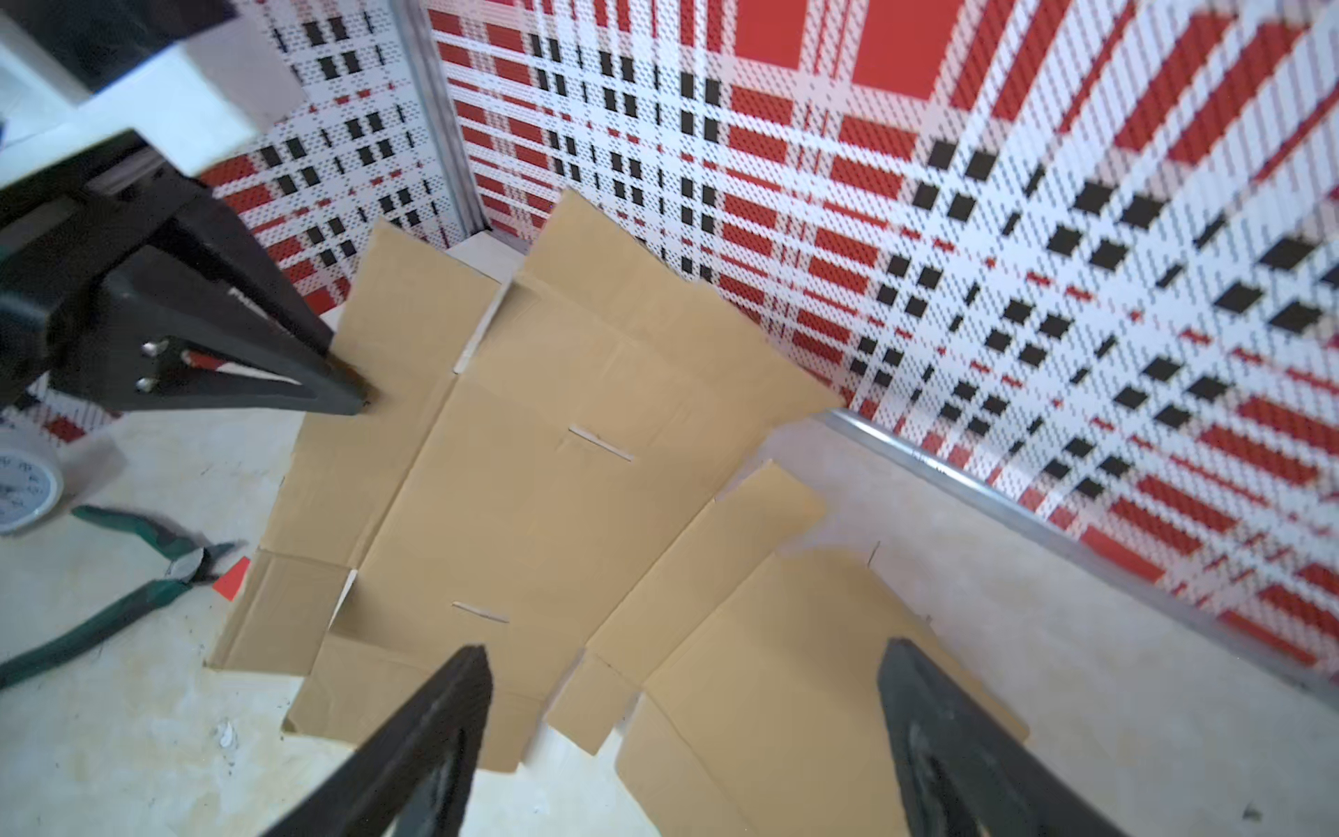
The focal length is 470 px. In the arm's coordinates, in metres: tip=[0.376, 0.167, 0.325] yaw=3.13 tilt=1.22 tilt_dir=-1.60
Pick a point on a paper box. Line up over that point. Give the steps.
Paper box: pixel (551, 471)
Going straight down, the gripper lands at: (659, 814)
Error right in the image ≈ -0.060 m
Error up in the image ≈ 0.121 m
Image right, in the arm's axes = (cos(yaw), sin(yaw)) = (cos(3.13), sin(3.13)) = (-1.000, 0.012)
Image up, in the arm's axes = (-sin(yaw), cos(yaw)) = (-0.012, -1.000)
Move = error right × image right + error up × image up = -0.060 × (-1.000, 0.012) + 0.121 × (-0.012, -1.000) = (0.059, -0.122) m
Target = tip + move = (0.376, 0.167) + (0.059, -0.122) = (0.435, 0.045) m
Distance to move = √(0.059² + (-0.122)²) = 0.136 m
Lined up to begin with (within 0.02 m)? 0.136 ≥ 0.02, so no
